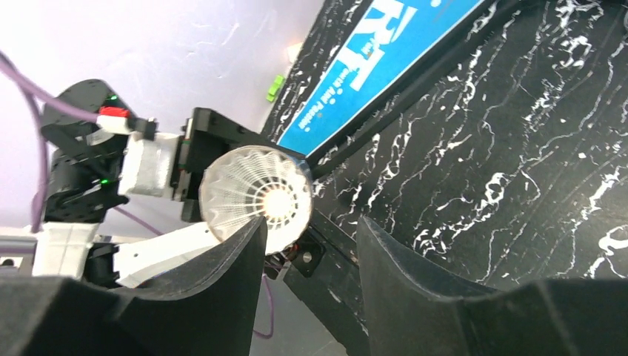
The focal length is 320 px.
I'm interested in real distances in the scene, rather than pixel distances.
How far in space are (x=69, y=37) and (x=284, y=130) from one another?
42.4 cm

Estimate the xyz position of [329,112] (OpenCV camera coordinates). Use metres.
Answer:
(0.029, -0.137, 0.638)

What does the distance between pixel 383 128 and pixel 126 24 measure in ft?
1.67

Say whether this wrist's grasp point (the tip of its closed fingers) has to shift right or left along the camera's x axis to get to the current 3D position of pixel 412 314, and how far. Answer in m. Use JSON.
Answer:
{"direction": "right", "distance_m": 0.022}

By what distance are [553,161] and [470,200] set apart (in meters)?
0.11

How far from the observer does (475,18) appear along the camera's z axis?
1.599 ft

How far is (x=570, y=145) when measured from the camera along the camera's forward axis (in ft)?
1.24

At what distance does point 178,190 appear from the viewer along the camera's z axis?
0.30 meters

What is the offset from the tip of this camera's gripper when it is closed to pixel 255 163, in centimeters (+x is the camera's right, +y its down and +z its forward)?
(-3.3, -3.0, 3.8)

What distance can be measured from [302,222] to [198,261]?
10.1cm

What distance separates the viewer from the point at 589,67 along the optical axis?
1.250 feet

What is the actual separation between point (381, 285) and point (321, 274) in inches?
20.13

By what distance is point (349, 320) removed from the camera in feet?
1.72

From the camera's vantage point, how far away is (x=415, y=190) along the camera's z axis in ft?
1.63

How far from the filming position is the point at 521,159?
1.340ft

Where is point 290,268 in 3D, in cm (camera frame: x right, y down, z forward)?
(-4.7, 17.2, 63.7)

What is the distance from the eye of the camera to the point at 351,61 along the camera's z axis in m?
0.63

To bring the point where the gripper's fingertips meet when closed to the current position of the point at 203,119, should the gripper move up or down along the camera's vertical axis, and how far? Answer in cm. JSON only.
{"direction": "up", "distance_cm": 7.6}

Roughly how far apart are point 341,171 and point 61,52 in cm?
53.3

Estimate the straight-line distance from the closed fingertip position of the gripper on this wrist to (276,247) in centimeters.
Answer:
4.9

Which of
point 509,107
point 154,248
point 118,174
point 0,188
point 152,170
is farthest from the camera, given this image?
point 0,188

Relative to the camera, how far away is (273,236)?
0.19 metres

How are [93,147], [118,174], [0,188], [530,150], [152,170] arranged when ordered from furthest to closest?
[0,188] → [530,150] → [118,174] → [93,147] → [152,170]

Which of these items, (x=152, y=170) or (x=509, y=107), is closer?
(x=152, y=170)

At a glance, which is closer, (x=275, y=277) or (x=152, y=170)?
(x=152, y=170)

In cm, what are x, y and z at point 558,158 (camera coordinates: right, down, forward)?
(29.5, -2.8, 38.3)

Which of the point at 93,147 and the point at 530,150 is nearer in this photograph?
the point at 93,147
